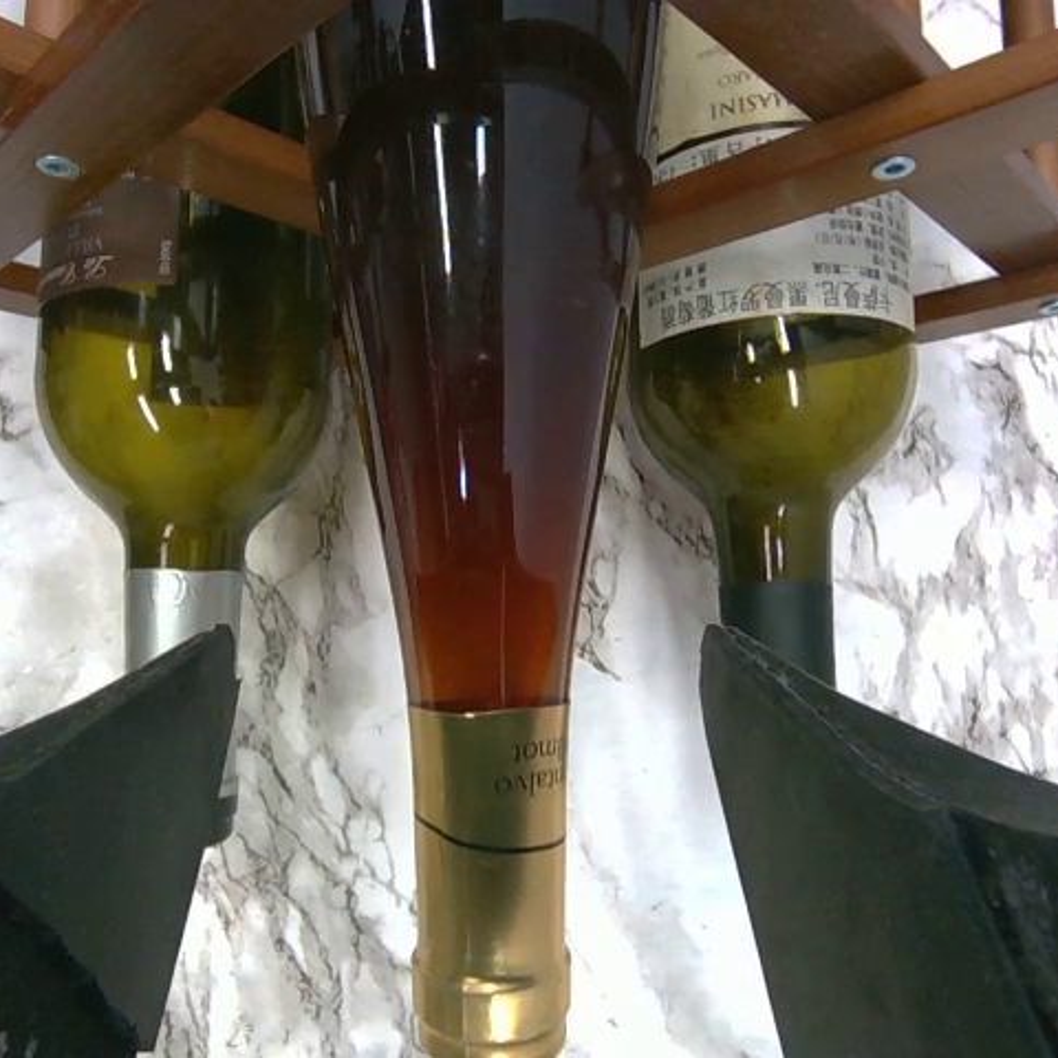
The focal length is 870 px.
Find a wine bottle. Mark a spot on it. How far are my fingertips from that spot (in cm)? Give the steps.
Where the fingertips would meet: pixel (464, 649), depth: about 14.9 cm
Wine bottle: pixel (186, 307), depth: about 19.9 cm
Forward = object depth - fingertip depth = 19.9 - 14.9 = 5.0 cm
Right of the fingertips: about -6.6 cm
Down from the fingertips: about -7.2 cm
Straight-line distance = sqrt(forward^2 + right^2 + down^2) = sqrt(5.0^2 + (-6.6)^2 + (-7.2)^2) = 11.0 cm
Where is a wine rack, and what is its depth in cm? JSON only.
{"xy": [102, 100], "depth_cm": 13.6}
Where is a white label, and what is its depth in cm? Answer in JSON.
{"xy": [836, 263], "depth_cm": 19.6}
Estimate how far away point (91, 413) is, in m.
0.203
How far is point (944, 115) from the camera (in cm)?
14.5
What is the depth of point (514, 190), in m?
0.140
